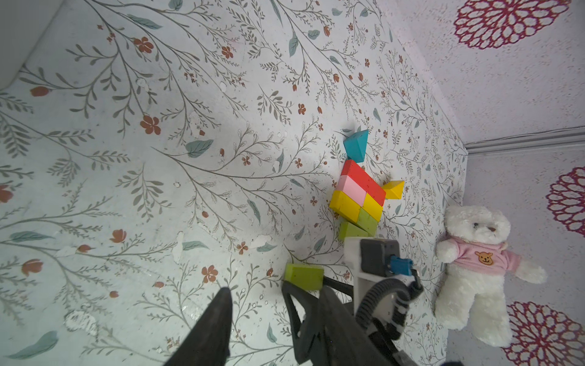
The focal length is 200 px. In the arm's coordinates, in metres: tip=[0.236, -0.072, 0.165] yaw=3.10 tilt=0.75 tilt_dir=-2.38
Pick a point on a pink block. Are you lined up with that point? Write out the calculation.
Pink block: pixel (358, 199)
Spot straight below the gripper: (201, 236)
Error right in the image ≈ 0.264 m
Error up in the image ≈ 0.032 m
Image right, in the arm's axes = (cos(yaw), sin(yaw)) = (cos(3.10), sin(3.10)) = (-0.999, 0.042)
Image up, in the arm's axes = (-sin(yaw), cos(yaw)) = (-0.042, -0.999)
Move = error right × image right + error up × image up = 0.264 × (-0.999, 0.042) + 0.032 × (-0.042, -0.999) = (-0.265, -0.021) m
Target = tip + move = (0.236, -0.072) + (-0.265, -0.021) = (-0.029, -0.093) m
Distance to move = √((-0.265)² + (-0.021)²) = 0.266 m
Lined up (within 0.02 m)? 0.266 ≥ 0.02, so no
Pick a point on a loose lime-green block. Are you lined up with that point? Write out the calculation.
Loose lime-green block: pixel (303, 276)
Spot straight below the gripper: (201, 236)
Error right in the image ≈ 0.134 m
Error up in the image ≈ -0.065 m
Image right, in the arm's axes = (cos(yaw), sin(yaw)) = (cos(3.10), sin(3.10)) = (-0.999, 0.042)
Image up, in the arm's axes = (-sin(yaw), cos(yaw)) = (-0.042, -0.999)
Move = error right × image right + error up × image up = 0.134 × (-0.999, 0.042) + (-0.065) × (-0.042, -0.999) = (-0.131, 0.071) m
Target = tip + move = (0.236, -0.072) + (-0.131, 0.071) = (0.105, -0.001) m
Distance to move = √((-0.131)² + 0.071²) = 0.149 m
Lined up (within 0.02 m)? 0.149 ≥ 0.02, so no
